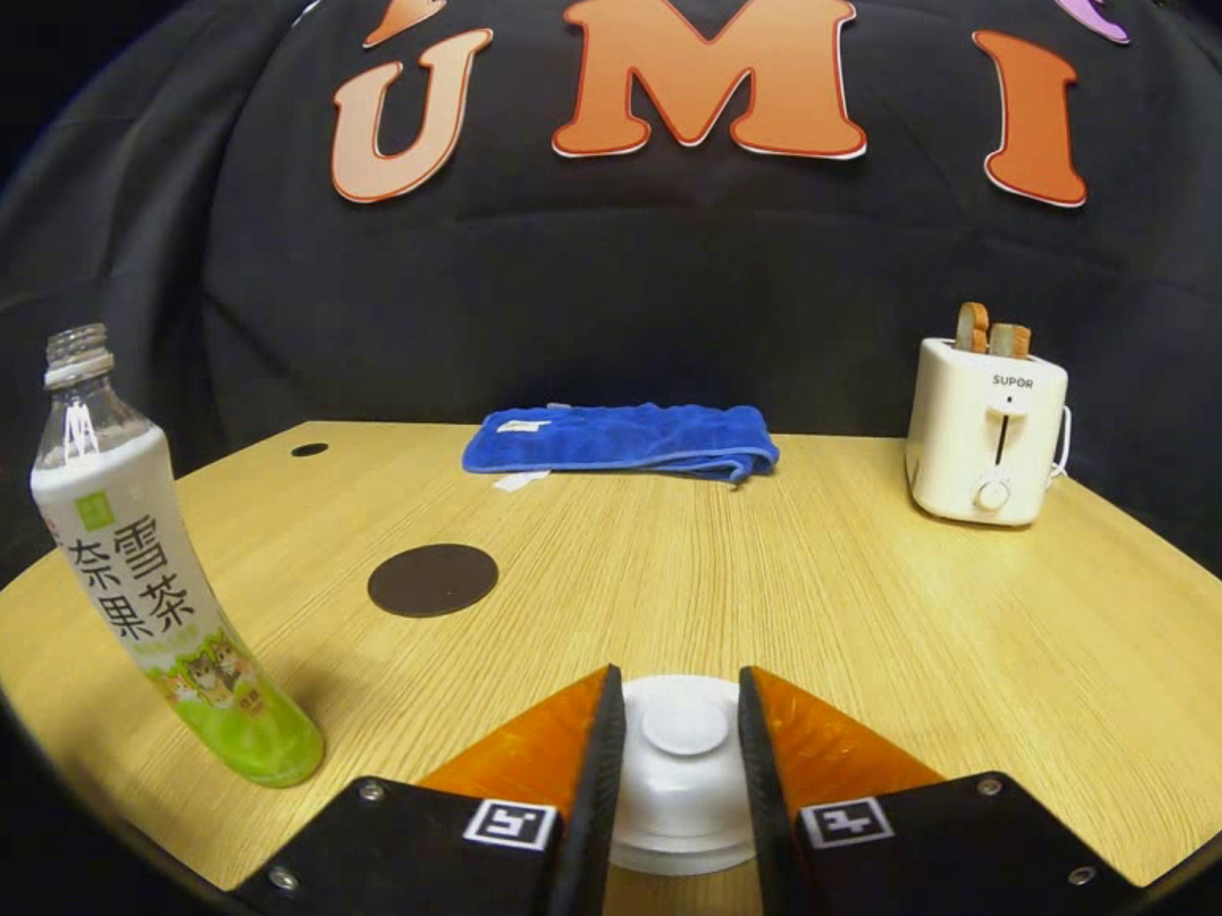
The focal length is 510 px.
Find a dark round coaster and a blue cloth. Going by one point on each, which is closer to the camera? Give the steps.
Dark round coaster: pixel (435, 579), depth ≈ 31.0 cm
Blue cloth: pixel (666, 439), depth ≈ 55.5 cm
Compare the depths: 31.0 < 55.5
Answer: dark round coaster
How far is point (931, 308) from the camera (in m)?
0.567
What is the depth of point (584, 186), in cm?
54.2
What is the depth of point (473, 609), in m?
0.281
